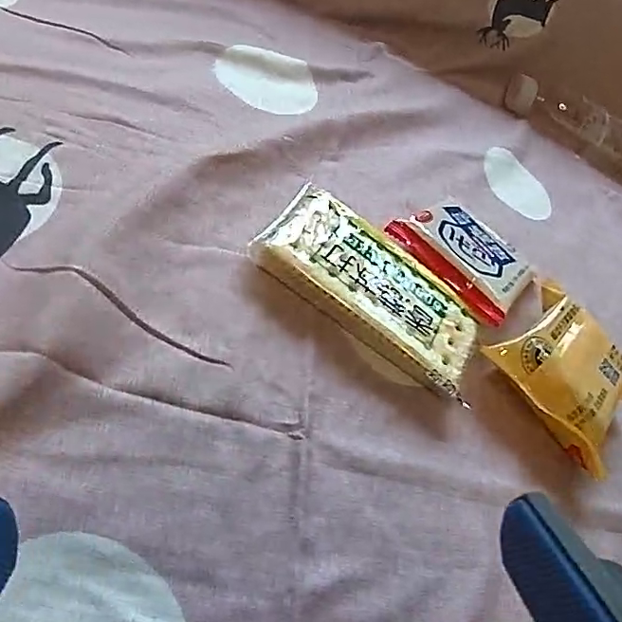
If the wrist camera were aimed at the yellow pack seen at 560,369, which way should it pan to aim at the green-and-cream cracker pack seen at 369,289, right or left? left
Relative to the white-and-red pack seen at 468,257, is steering to the right a move toward or away from it? toward
If this photo were mirrored left to right, would the yellow pack seen at 560,369 end up on the left half? yes
If a spotlight sweeping sideways lit the white-and-red pack seen at 468,257 first and then the green-and-cream cracker pack seen at 369,289, which way was it moving, right or left? left
